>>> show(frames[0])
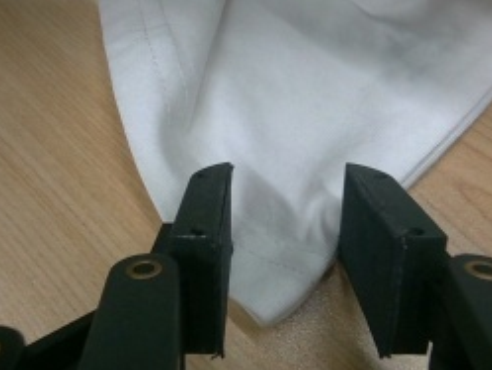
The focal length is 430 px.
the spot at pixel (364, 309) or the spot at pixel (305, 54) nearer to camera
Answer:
the spot at pixel (364, 309)
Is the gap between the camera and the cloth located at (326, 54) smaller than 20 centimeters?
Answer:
yes
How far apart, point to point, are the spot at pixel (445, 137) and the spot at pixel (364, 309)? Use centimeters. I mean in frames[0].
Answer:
6.5 centimeters
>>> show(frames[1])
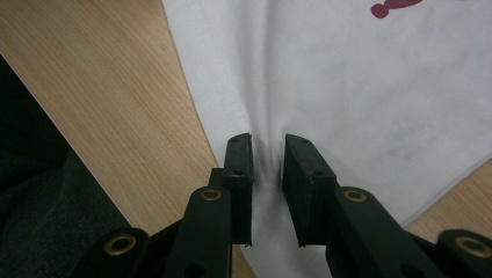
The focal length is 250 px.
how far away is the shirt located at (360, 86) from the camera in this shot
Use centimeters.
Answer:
12.9 centimeters
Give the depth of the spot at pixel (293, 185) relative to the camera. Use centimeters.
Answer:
8.6 centimeters
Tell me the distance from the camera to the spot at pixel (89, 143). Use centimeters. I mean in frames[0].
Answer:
12.8 centimeters
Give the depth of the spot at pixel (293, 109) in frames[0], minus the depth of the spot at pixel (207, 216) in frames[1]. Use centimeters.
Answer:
6.6 centimeters
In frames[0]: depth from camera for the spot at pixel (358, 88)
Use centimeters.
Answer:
13.1 centimeters
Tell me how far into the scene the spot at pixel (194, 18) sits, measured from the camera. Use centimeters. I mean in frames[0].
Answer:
14.2 centimeters
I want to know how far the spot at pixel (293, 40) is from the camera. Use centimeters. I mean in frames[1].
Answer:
13.6 centimeters
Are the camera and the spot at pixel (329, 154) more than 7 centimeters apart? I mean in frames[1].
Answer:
yes
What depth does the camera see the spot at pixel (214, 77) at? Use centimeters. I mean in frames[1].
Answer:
12.9 centimeters
